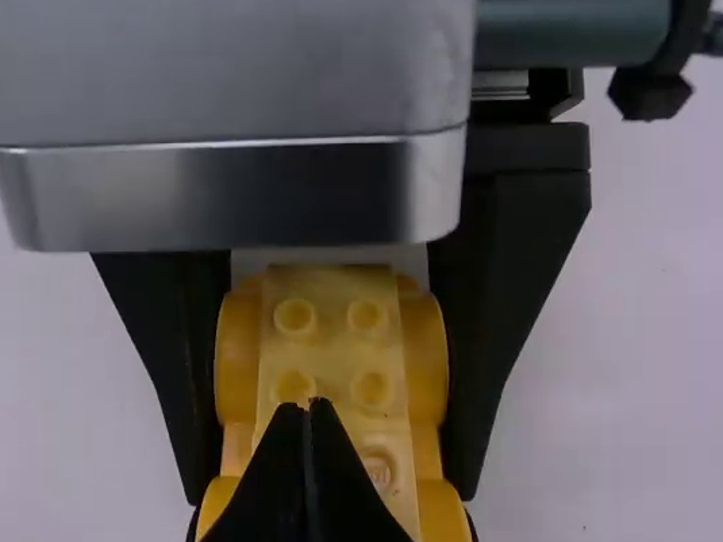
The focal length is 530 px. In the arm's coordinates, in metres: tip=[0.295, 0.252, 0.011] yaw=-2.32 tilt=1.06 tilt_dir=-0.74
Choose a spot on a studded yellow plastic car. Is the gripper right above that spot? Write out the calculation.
Studded yellow plastic car: at (330, 358)
Where the gripper would land: (307, 483)
Error right in the picture ≈ 0.005 m
Error up in the picture ≈ 0.013 m
Picture right, in the arm's axes = (cos(yaw), sin(yaw)) = (cos(-2.32), sin(-2.32)) = (-0.681, -0.732)
Picture up, in the arm's axes = (-sin(yaw), cos(yaw)) = (0.732, -0.681)
Move = error right × picture right + error up × picture up = 0.005 × (-0.681, -0.732) + 0.013 × (0.732, -0.681) = (0.006, -0.013) m
Goal = tip + move = (0.295, 0.252) + (0.006, -0.013) = (0.301, 0.239) m
Distance to move = √(0.006² + (-0.013)²) = 0.014 m
Lined up (within 0.02 m)? 0.014 < 0.02, so yes
